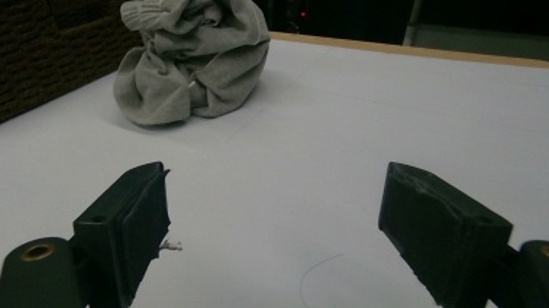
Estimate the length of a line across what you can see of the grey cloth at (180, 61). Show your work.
Real size ≈ 15.4 cm
Edges: (122, 61), (264, 61)
Size in pixels = 264 - 122 = 142 px
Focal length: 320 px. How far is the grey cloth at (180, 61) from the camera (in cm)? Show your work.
Depth = focal length · real size / size in pixels = 320 · 15.4 / 142 = 34.7 cm
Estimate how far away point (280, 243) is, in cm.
20.1
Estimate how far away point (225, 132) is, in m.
0.31
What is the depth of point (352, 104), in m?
0.33
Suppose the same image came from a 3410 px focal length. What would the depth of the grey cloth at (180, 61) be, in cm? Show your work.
Depth = focal length · real size / size in pixels = 3410 · 15.4 / 142 = 369.8 cm
